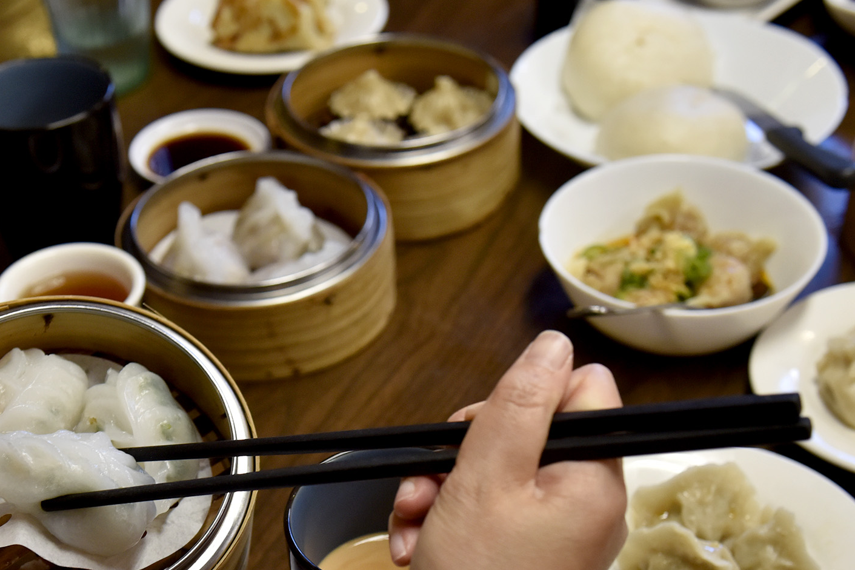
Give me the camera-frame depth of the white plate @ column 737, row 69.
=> In this image, the depth of the white plate @ column 737, row 69 is roughly 31.0 inches.
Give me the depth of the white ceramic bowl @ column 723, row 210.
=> In this image, the depth of the white ceramic bowl @ column 723, row 210 is roughly 25.8 inches.
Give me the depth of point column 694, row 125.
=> In this image, the depth of point column 694, row 125 is roughly 26.8 inches.
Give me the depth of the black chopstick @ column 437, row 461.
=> In this image, the depth of the black chopstick @ column 437, row 461 is roughly 15.0 inches.
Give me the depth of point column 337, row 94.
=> In this image, the depth of point column 337, row 94 is roughly 29.3 inches.
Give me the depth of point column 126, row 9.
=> In this image, the depth of point column 126, row 9 is roughly 31.0 inches.
